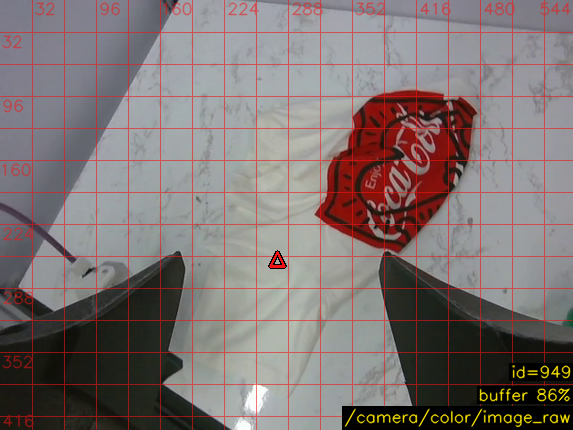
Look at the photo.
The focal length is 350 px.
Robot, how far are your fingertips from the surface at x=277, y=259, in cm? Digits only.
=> 38.3
